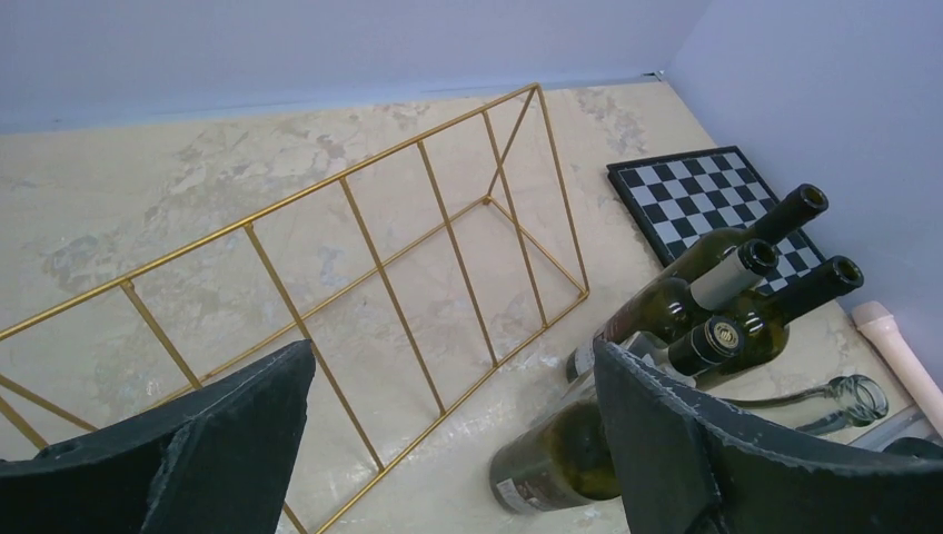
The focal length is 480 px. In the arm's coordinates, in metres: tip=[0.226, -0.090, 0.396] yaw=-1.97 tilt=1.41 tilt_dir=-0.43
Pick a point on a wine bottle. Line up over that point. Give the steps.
Wine bottle: at (846, 403)
Going straight down, the gripper lands at: (372, 502)
Gap right in the picture ≈ 0.273 m
Gap up in the picture ≈ 0.033 m
Picture right, in the arm's axes = (cos(yaw), sin(yaw)) = (cos(-1.97), sin(-1.97)) = (-0.389, -0.921)
Picture up, in the arm's axes = (-sin(yaw), cos(yaw)) = (0.921, -0.389)
Move = gap right × picture right + gap up × picture up = 0.273 × (-0.389, -0.921) + 0.033 × (0.921, -0.389) = (-0.076, -0.264) m
New position = tip + move = (0.226, -0.090) + (-0.076, -0.264) = (0.150, -0.354) m
Length of the move = √((-0.076)² + (-0.264)²) = 0.275 m
Lined up to begin with (within 0.02 m)? 0.275 ≥ 0.02, so no
